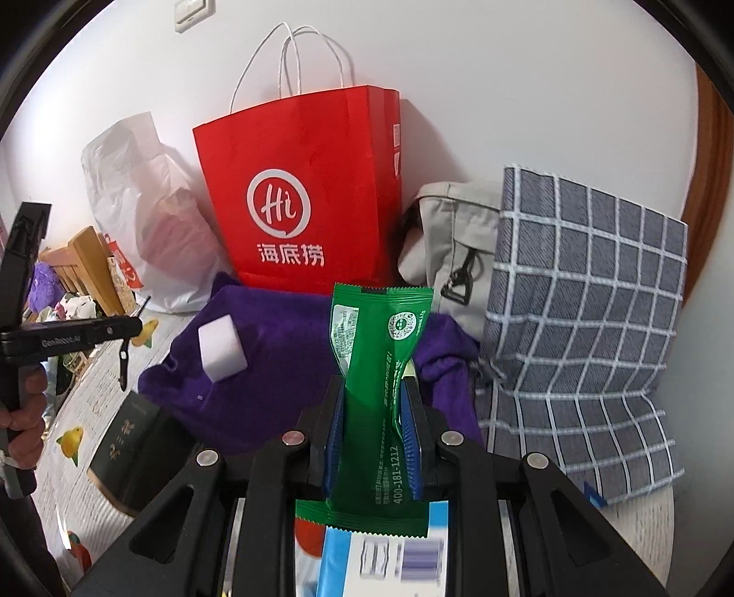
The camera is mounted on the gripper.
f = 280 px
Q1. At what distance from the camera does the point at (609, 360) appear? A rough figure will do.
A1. 22 centimetres

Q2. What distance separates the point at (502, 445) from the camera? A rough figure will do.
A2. 20 centimetres

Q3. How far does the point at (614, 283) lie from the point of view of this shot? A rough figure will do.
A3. 19 centimetres

